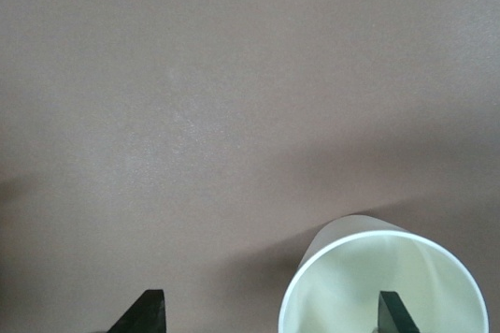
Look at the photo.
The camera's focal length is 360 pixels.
### sideways offset the white cup vs gripper
Laterally, the white cup lies away from the gripper tips by 0.049 metres right.

### Estimate depth: the white cup.
In camera coordinates, the white cup has a depth of 0.213 metres.

